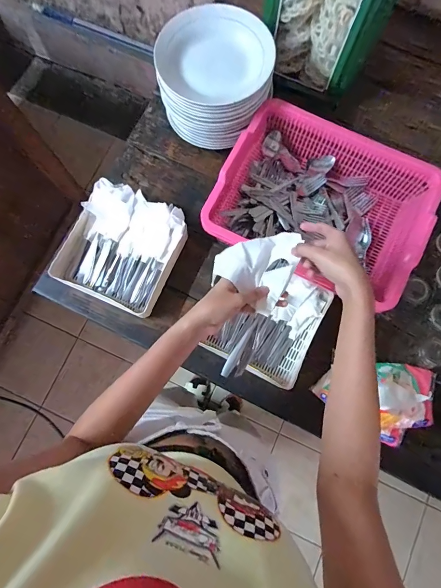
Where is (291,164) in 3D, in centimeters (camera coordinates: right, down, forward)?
(15.5, -28.3, 74.0)

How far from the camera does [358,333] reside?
39.0 cm

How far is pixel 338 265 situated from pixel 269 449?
1.067 metres

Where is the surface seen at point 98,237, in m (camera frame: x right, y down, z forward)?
(-0.253, -0.117, 0.703)

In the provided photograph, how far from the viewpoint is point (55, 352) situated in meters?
1.328

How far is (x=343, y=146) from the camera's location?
29.56 inches

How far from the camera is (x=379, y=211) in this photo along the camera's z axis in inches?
29.05

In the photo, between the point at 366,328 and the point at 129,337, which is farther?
the point at 129,337

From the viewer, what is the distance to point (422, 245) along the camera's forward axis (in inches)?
23.73

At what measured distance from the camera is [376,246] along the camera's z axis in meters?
0.726

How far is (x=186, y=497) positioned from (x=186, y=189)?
68.1 centimetres

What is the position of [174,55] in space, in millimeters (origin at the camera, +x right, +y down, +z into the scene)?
(-90, -467, 664)

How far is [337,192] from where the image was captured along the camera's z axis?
746mm

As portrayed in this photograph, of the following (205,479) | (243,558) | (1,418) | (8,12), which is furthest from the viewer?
(8,12)

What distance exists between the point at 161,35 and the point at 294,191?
39.1cm

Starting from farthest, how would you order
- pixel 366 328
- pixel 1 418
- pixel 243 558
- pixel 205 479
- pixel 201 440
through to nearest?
pixel 1 418 > pixel 201 440 > pixel 366 328 > pixel 205 479 > pixel 243 558

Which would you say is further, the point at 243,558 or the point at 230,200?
the point at 230,200

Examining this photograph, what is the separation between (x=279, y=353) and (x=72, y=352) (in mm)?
970

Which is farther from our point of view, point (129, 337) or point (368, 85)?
point (368, 85)

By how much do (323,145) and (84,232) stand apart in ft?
1.823

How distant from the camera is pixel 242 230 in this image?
2.364ft

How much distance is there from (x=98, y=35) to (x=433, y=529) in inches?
96.81

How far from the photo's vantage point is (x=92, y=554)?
192 mm
